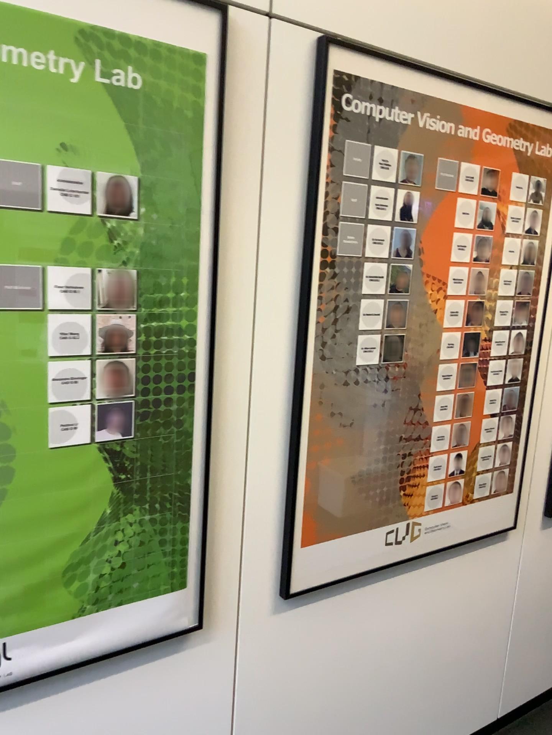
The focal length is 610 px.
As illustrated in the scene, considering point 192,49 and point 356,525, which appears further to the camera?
point 356,525

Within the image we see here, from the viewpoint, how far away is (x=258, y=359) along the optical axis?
137 centimetres

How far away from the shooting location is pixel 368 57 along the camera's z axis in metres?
1.38

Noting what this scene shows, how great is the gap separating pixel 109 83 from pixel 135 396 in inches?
22.5

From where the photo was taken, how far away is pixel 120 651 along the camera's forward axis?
1.30 meters

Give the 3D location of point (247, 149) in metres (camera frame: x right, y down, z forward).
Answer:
(-0.06, -0.43, 1.26)

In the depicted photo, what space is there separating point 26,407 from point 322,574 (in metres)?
0.88

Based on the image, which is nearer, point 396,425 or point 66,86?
point 66,86

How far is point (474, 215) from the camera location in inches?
64.9

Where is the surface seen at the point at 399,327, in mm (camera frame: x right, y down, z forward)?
(320, -82, 1565)

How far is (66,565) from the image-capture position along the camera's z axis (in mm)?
1176

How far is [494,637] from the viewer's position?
2.12 m

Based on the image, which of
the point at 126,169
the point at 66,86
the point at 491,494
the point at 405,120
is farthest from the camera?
the point at 491,494

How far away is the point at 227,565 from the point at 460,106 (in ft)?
4.16

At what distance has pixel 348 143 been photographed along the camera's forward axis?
1.38m

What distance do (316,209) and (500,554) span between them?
1.37 meters

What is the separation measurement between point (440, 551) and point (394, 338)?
2.36ft

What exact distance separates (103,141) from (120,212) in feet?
0.41

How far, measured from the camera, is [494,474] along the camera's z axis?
1.92 m

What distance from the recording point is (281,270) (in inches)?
53.4

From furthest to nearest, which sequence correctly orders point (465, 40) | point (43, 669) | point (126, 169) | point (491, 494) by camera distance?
point (491, 494), point (465, 40), point (43, 669), point (126, 169)

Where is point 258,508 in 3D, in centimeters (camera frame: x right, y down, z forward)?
(-4, 35, 144)
